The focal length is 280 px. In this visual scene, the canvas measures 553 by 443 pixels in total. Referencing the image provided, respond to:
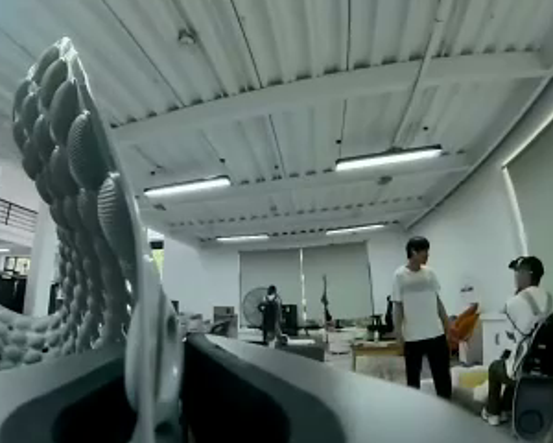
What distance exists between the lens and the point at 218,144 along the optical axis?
3.019 m

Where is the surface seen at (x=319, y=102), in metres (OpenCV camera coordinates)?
(0.384, -0.944, 2.216)

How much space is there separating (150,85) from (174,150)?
1.100 metres

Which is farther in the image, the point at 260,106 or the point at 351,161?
the point at 351,161

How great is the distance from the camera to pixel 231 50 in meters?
1.801

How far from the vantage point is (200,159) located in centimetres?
328.7

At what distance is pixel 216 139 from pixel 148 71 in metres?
1.177

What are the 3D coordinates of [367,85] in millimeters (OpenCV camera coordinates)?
(764, -1033, 2128)

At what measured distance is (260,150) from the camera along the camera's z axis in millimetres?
3259

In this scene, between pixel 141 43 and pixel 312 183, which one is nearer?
pixel 141 43

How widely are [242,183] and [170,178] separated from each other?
107.1cm

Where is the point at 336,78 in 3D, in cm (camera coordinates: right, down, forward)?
(53.3, -112.6, 216.7)

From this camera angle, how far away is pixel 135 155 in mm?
2960

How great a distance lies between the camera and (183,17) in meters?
1.446

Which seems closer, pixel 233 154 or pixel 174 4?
pixel 174 4

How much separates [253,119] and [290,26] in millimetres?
1064

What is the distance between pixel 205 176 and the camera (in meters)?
3.743

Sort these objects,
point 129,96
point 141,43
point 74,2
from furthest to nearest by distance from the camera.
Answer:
point 129,96 → point 141,43 → point 74,2

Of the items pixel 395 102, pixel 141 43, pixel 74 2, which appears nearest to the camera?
pixel 74 2

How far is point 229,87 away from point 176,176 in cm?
184.8

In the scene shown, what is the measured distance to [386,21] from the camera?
1.736 metres

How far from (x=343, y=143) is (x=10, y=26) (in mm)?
3382

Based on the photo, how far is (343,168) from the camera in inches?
123.69
